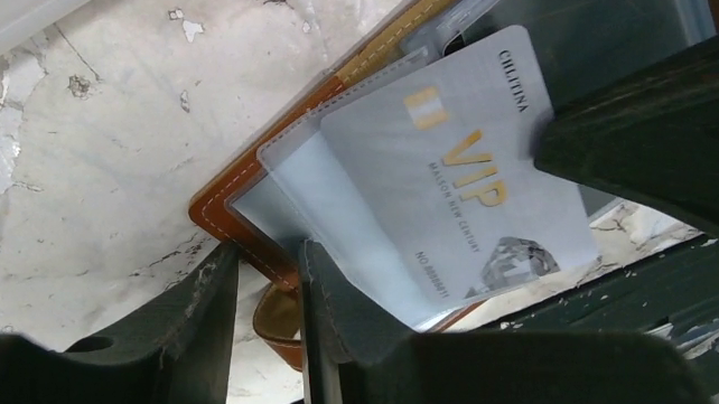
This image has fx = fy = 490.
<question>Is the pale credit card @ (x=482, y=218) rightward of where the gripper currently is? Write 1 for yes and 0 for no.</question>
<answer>1</answer>
